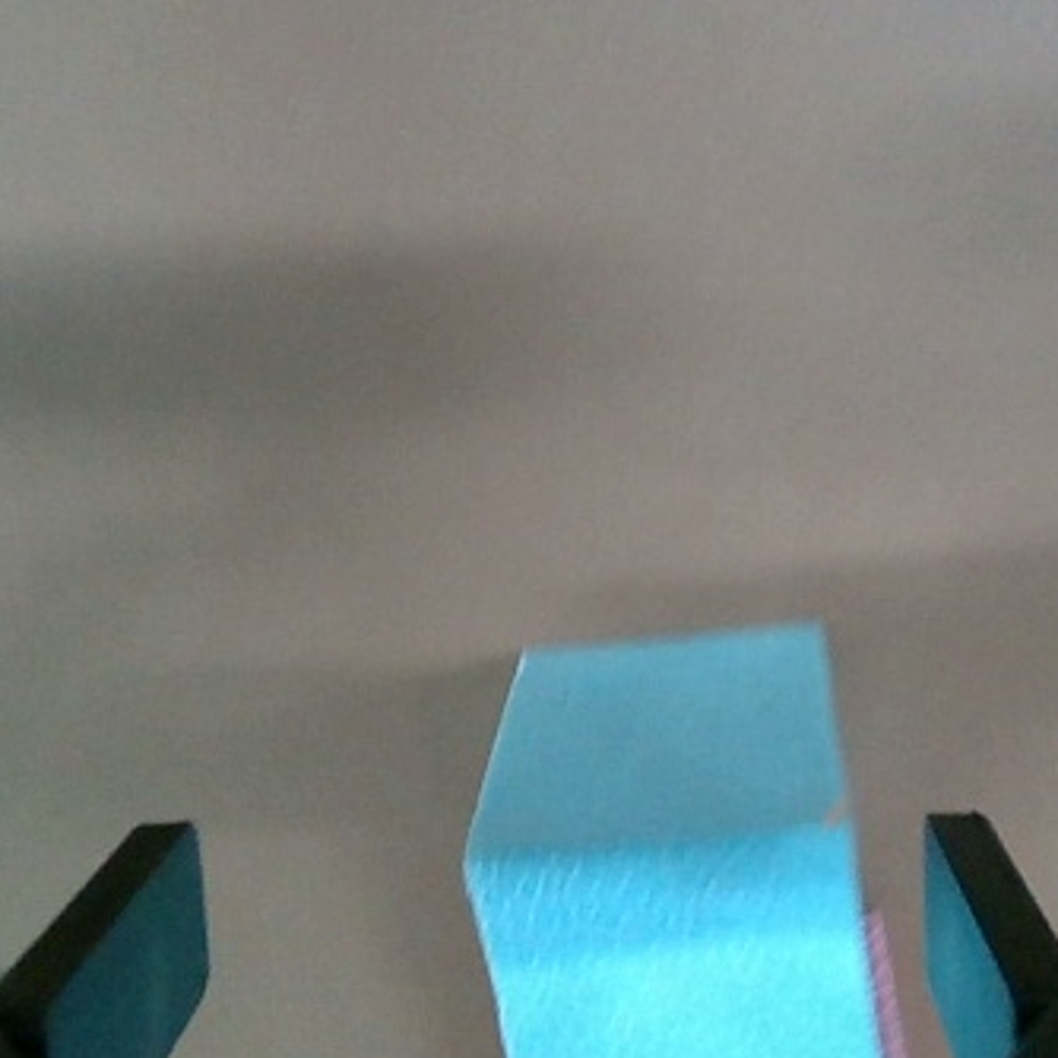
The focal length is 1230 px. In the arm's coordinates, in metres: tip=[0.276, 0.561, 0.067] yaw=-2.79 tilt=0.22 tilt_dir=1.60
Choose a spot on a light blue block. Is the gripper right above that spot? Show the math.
Light blue block: pixel (673, 875)
Spot straight below the gripper: (571, 824)
Error right in the image ≈ 0.014 m
Error up in the image ≈ -0.006 m
Image right, in the arm's axes = (cos(yaw), sin(yaw)) = (cos(-2.79), sin(-2.79)) = (-0.939, -0.344)
Image up, in the arm's axes = (-sin(yaw), cos(yaw)) = (0.344, -0.939)
Move = error right × image right + error up × image up = 0.014 × (-0.939, -0.344) + (-0.006) × (0.344, -0.939) = (-0.015, 0.001) m
New position = tip + move = (0.276, 0.561) + (-0.015, 0.001) = (0.261, 0.562) m
Distance to move = √((-0.015)² + 0.001²) = 0.015 m
Lined up (within 0.02 m)? 0.015 < 0.02, so yes
